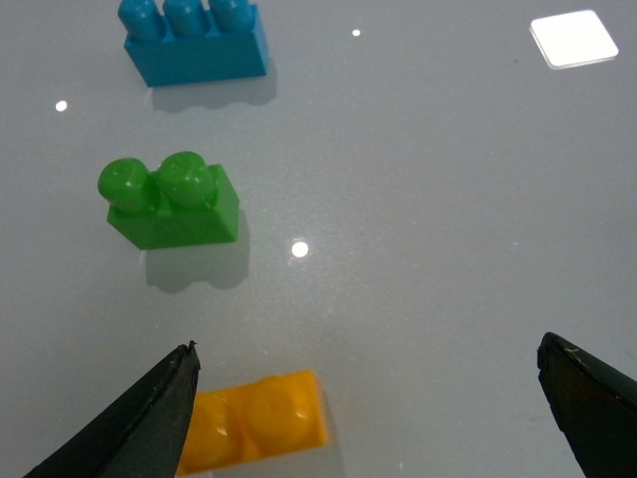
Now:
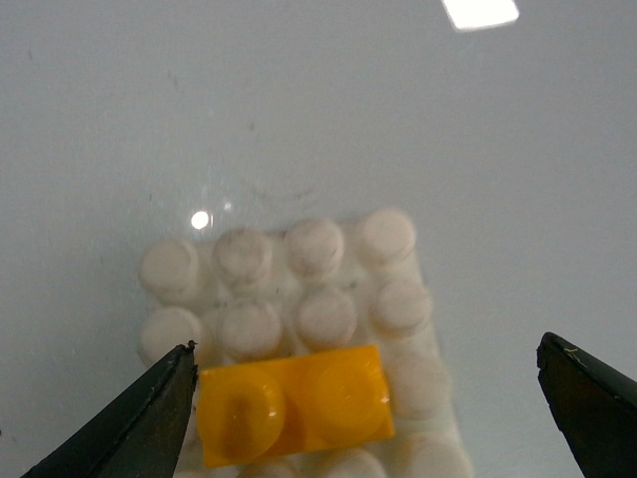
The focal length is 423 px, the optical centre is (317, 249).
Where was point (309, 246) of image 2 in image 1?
out of view
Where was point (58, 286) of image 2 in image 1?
[630, 243]
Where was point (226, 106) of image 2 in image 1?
out of view
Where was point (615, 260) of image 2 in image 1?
out of view
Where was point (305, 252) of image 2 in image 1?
out of view
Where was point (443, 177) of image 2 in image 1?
out of view
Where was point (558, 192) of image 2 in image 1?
out of view
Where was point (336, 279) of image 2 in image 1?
out of view
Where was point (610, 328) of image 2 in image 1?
out of view
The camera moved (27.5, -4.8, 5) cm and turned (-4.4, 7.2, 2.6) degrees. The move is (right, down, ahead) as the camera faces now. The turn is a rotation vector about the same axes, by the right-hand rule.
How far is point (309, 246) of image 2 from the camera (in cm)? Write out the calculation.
In image 1: out of view, so can't triangulate
Depth: about 18.2 cm
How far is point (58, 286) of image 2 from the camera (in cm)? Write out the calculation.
In image 1: (630, 243)
Lens distortion: small
Corrected for the turn = (630, 243) rotated by (4.4, -7.2, -2.6) degrees = (554, 200)
Shift in x = 554 - 58 = 496 px
Pixels from centre = 554 - 317 = 237 px
Depth = (focal length * move right - pixels from centre * move ahead) / shift = (423 * 27.5 - 237 * 5) / 496 = (11632.5 - 1185) / 496 = 10447.5 / 496 = 21.1 cm
